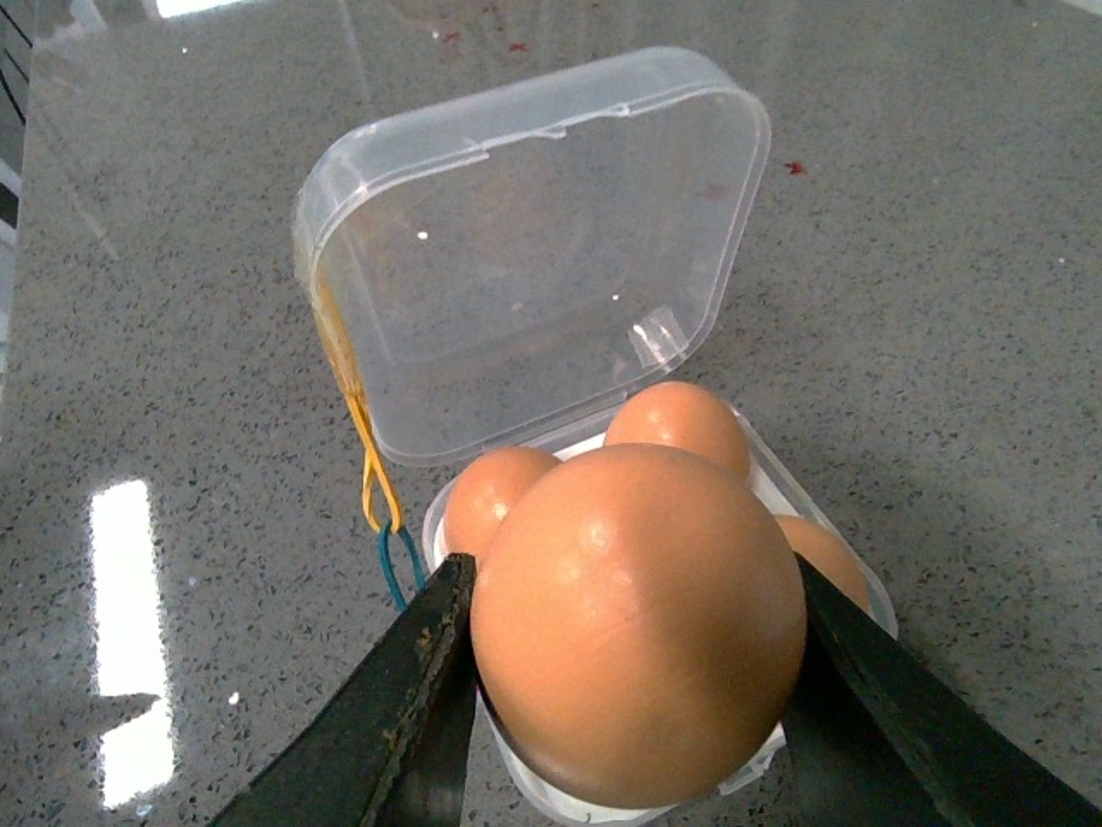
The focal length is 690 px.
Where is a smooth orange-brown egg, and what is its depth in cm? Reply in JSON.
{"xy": [637, 610], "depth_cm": 7.2}
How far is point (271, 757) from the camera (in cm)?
18.4
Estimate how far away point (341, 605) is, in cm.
21.1
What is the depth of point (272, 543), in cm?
22.4
